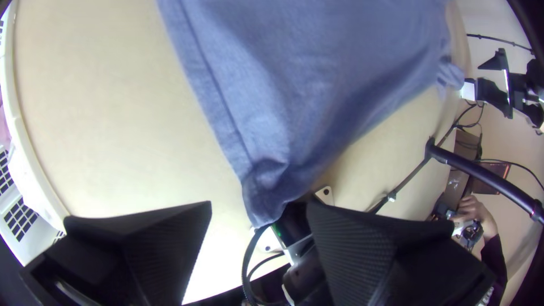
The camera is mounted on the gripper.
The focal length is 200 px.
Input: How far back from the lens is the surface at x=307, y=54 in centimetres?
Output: 17.7 centimeters
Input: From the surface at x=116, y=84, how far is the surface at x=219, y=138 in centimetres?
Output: 11.4 centimeters
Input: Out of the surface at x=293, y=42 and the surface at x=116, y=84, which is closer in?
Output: The surface at x=116, y=84
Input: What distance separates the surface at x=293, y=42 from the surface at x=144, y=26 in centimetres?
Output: 14.5 centimeters
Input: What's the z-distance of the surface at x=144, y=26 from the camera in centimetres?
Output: 12.5 centimeters
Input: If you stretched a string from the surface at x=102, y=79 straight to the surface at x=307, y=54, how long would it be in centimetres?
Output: 20.5 centimeters
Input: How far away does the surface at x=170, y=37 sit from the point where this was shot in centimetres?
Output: 13.7 centimeters
